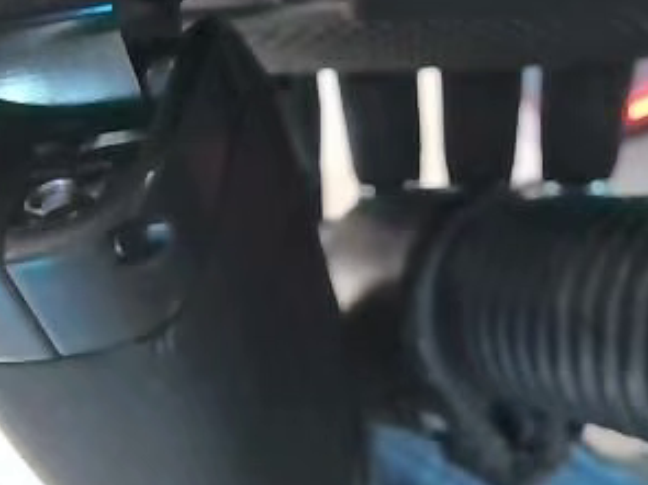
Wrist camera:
**Which is closer to where the photo was taken from, the spot at pixel (455, 119) or the spot at pixel (609, 418)?**
The spot at pixel (609, 418)

**Camera-to-spot at pixel (510, 134) range? A rough figure will do. Say it as you would aloud.**
Four inches

**I'd like the distance from the camera to the spot at pixel (139, 126). A rough figure will do. Say it as you would aloud.**
Two inches

**So how far is the spot at pixel (510, 134) from the spot at pixel (609, 418)? A rough figure will do. Say it as you would aloud.**
Two inches

**Find the distance between the spot at pixel (262, 464) and the camera. A rough figure will do. Say it as you would aloud.**
Three inches

**Where along the depth axis is the spot at pixel (42, 31), counting from the camera? A rough figure will do. Say it as you would aloud.**
Two inches

